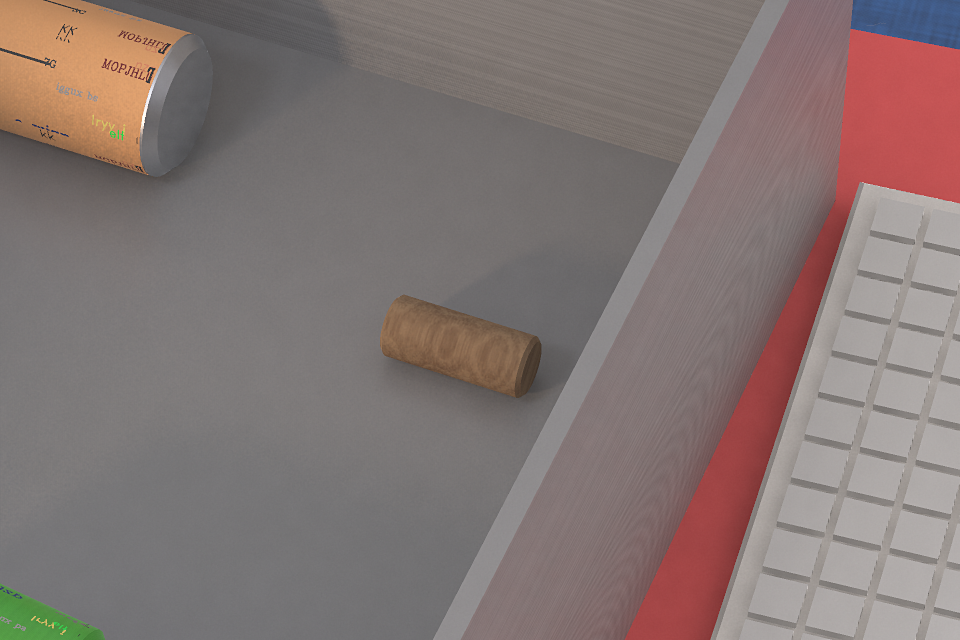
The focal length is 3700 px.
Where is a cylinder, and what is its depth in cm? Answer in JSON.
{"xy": [460, 346], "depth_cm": 125.7}
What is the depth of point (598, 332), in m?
1.069
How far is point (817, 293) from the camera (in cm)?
130.0
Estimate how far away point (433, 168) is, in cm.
133.7
